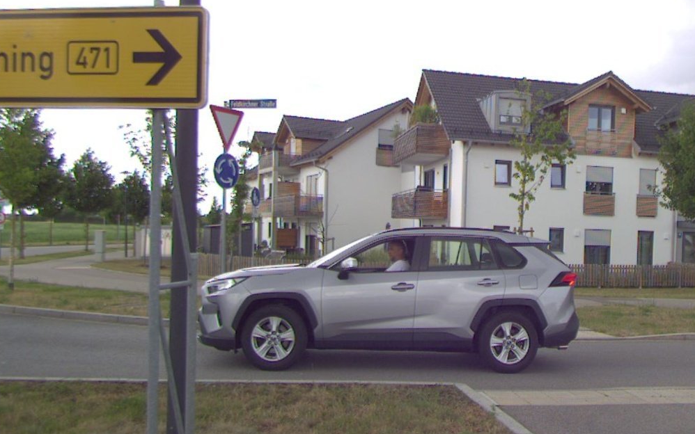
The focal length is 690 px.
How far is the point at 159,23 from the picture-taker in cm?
339

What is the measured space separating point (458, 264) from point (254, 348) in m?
2.48

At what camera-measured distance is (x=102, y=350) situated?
8.69m

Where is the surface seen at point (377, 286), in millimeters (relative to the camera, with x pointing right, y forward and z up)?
(348, 7780, -755)

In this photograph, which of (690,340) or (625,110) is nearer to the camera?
(690,340)

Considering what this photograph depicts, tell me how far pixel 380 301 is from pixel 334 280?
568 mm

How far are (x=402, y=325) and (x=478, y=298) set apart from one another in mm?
943

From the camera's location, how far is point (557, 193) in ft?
102

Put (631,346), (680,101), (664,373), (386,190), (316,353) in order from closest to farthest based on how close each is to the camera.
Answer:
(664,373) → (316,353) → (631,346) → (680,101) → (386,190)

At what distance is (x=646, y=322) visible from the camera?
12.2 m

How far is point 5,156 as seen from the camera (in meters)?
18.4

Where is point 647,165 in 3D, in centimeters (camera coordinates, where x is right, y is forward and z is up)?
(1451, 3168, 242)

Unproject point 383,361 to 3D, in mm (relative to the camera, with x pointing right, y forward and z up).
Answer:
(431, 8043, -1639)

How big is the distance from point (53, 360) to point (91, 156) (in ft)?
141

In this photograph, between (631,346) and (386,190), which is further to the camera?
(386,190)

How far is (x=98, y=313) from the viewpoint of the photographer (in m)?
11.9

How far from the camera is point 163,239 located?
36.8 metres

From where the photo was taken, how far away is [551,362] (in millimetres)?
8132

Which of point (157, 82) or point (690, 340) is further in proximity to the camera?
point (690, 340)

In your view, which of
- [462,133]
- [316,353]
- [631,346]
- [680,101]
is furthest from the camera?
[462,133]

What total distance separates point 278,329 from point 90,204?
142 ft

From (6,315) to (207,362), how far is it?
5251 millimetres

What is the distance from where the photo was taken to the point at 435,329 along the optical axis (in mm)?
7736
